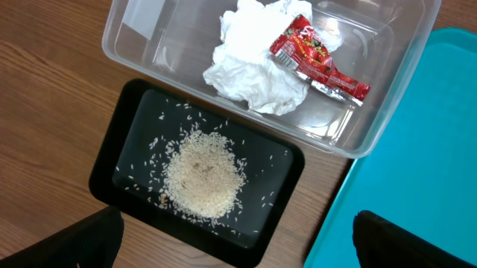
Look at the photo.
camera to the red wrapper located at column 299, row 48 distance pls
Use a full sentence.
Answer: The camera sees the red wrapper at a depth of 0.313 m.
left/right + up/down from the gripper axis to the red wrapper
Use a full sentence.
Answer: Before approaching the red wrapper, the arm must first move 0.077 m right and 0.035 m up.
